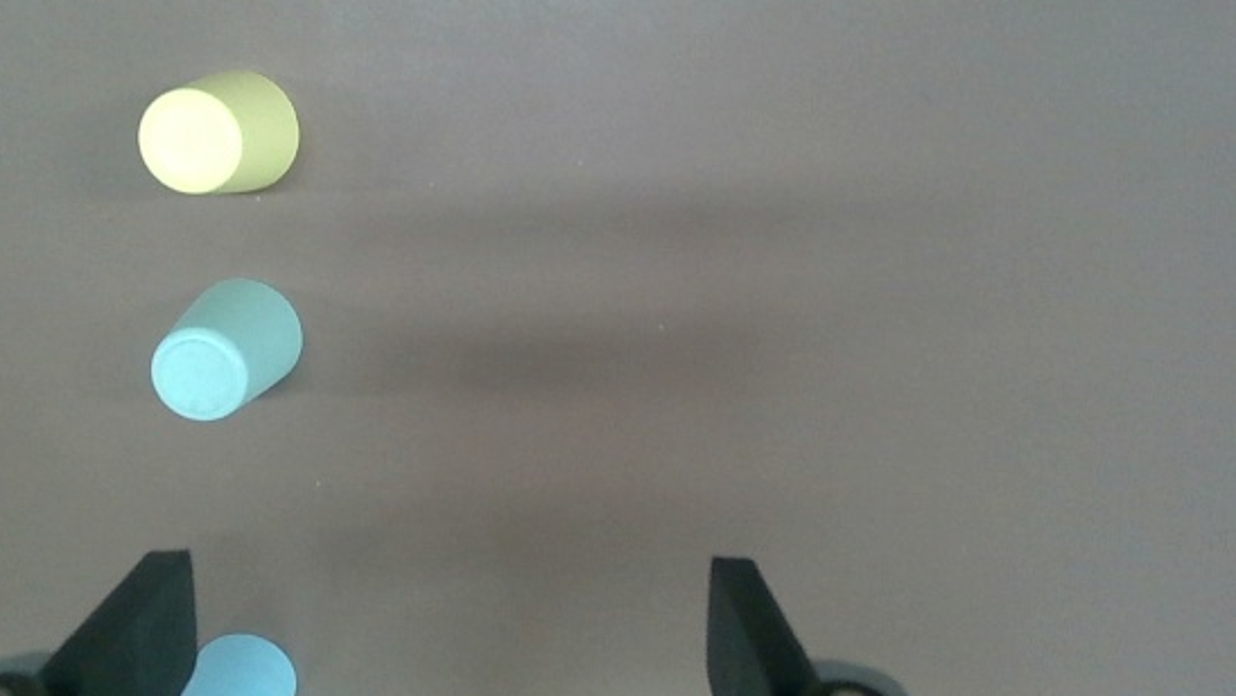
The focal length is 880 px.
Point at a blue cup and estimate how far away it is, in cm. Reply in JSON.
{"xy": [233, 344], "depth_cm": 49.7}
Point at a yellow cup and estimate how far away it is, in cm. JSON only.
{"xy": [224, 132], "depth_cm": 46.8}
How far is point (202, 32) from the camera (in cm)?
53.8
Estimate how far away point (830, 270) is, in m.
0.56
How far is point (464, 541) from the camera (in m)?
0.60
